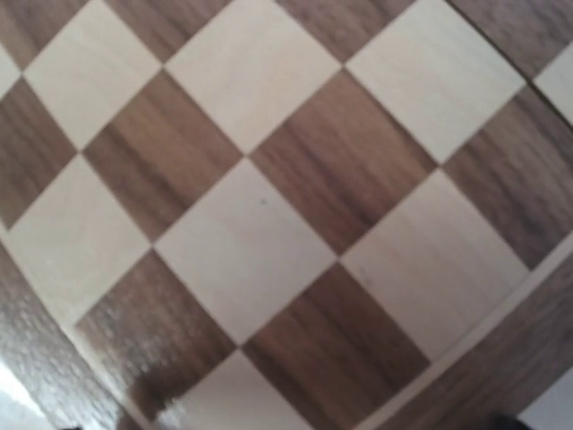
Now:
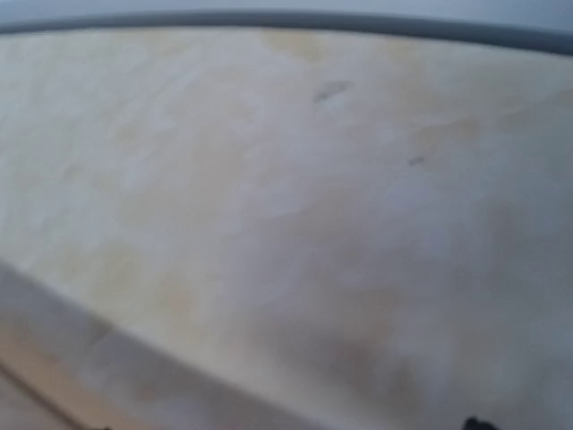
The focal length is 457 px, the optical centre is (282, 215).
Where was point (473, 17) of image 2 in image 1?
out of view
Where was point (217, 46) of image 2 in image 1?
out of view
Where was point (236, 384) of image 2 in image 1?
out of view
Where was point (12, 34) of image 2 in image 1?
out of view
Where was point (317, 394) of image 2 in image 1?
out of view
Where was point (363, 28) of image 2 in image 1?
out of view
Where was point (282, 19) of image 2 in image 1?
out of view
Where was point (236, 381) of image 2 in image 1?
out of view
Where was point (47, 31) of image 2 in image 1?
out of view
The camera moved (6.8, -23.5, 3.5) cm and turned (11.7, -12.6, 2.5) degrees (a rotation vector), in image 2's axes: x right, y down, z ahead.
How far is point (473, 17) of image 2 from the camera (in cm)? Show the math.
Match in image 1: out of view, so can't triangulate
Depth ≈ 12.9 cm
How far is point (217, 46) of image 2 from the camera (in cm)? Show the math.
Match in image 1: out of view, so can't triangulate
Depth ≈ 15.5 cm
